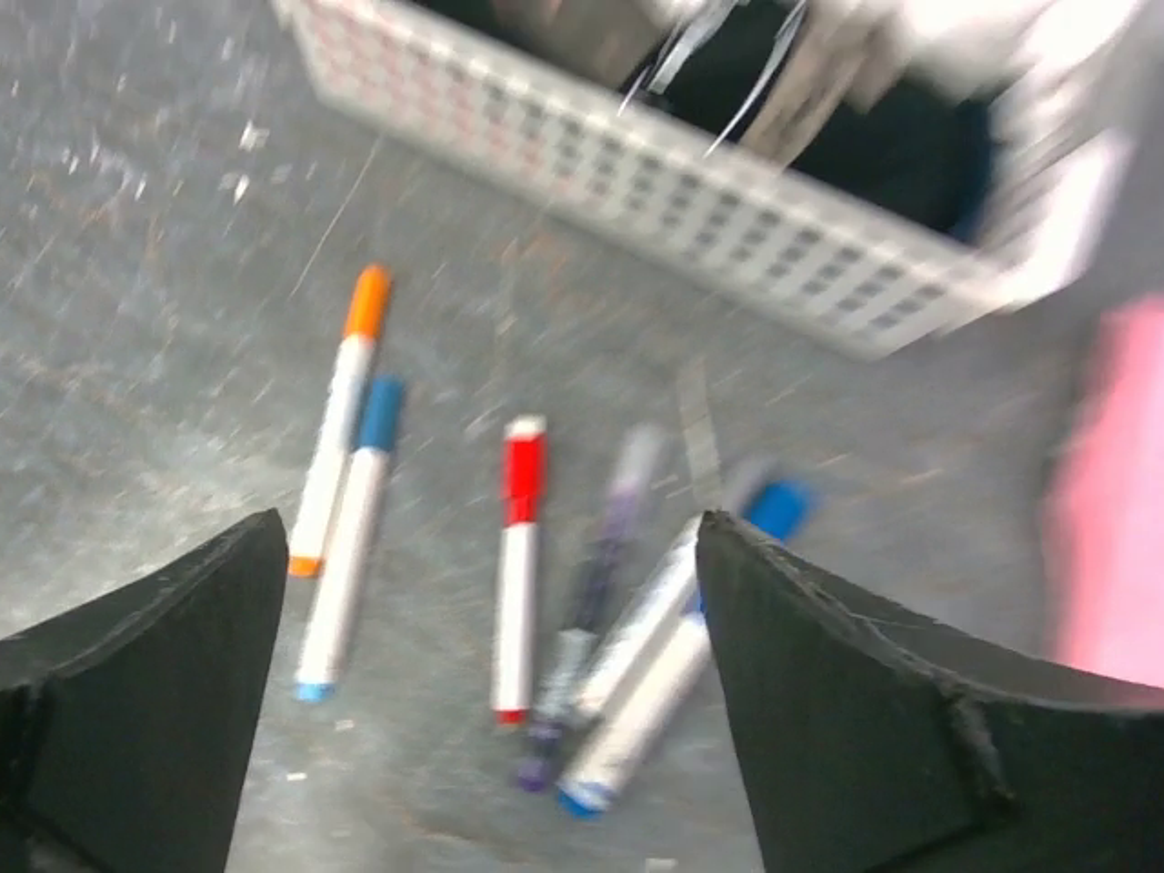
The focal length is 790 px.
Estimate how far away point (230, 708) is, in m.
0.117
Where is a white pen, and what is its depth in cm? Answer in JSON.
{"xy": [528, 428], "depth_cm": 30.0}
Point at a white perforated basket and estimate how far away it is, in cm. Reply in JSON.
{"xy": [812, 255], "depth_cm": 26.9}
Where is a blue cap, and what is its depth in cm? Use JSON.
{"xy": [382, 404], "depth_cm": 30.6}
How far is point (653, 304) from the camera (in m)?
0.325
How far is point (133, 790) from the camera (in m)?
0.087
